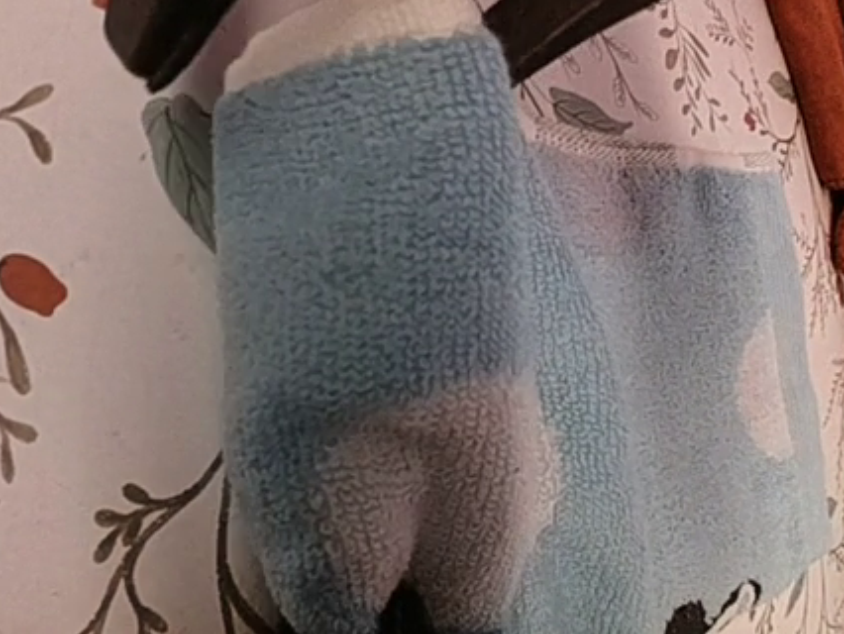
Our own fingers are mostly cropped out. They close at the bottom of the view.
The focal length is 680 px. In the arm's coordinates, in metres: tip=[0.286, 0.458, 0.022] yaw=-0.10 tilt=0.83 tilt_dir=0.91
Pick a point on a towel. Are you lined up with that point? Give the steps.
Towel: at (522, 391)
Spot straight below the gripper: (314, 599)
Gap right in the image ≈ 0.009 m
Gap up in the image ≈ 0.034 m
Image right, in the arm's axes = (cos(yaw), sin(yaw)) = (cos(-0.10), sin(-0.10)) = (0.995, -0.100)
Image up, in the arm's axes = (-sin(yaw), cos(yaw)) = (0.100, 0.995)
Move = gap right · image right + gap up · image up = 0.009 · (0.995, -0.100) + 0.034 · (0.100, 0.995) = (0.012, 0.033) m
New position = tip + move = (0.286, 0.458) + (0.012, 0.033) = (0.298, 0.491) m
Length of the move = √(0.012² + 0.033²) = 0.035 m
Lined up (within 0.02 m)? 0.035 ≥ 0.02, so no
